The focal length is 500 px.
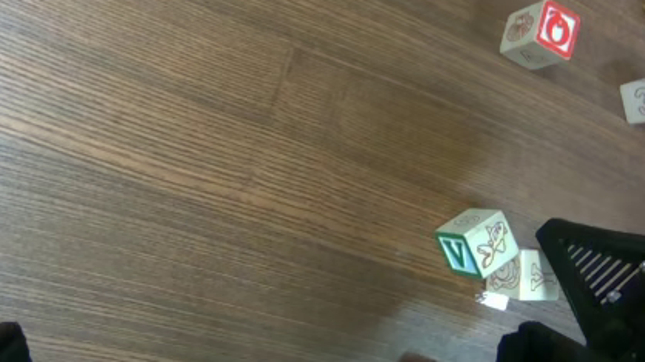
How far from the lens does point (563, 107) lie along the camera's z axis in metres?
0.364

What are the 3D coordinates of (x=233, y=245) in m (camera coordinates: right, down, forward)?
(-0.048, 0.035, 0.268)

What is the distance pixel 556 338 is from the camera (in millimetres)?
88

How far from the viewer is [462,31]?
0.331 m

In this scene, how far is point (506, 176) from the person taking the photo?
0.342 metres

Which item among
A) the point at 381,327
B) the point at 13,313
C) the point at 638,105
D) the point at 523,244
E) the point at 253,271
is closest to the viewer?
the point at 13,313

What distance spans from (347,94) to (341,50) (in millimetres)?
27

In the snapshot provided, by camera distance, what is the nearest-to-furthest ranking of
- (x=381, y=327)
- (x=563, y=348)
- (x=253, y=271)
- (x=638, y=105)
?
(x=563, y=348), (x=253, y=271), (x=381, y=327), (x=638, y=105)

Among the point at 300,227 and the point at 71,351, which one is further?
the point at 300,227

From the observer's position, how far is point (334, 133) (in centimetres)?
29.3

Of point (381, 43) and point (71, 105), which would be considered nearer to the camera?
point (71, 105)

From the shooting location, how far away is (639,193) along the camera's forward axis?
1.281ft

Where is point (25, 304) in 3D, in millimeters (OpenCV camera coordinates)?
(-142, 59, 227)

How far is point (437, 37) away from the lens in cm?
32.3

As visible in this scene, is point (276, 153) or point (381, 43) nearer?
point (276, 153)

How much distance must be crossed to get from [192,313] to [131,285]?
0.035 meters

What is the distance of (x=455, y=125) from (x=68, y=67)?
23.0 cm

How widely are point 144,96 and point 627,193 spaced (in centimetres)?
34.4

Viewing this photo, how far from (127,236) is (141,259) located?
0.045ft

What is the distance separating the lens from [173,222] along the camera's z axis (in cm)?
25.5

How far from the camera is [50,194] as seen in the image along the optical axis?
0.232 m

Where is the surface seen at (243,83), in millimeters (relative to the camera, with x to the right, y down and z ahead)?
(-44, -53, 272)

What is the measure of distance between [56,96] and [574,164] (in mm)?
334
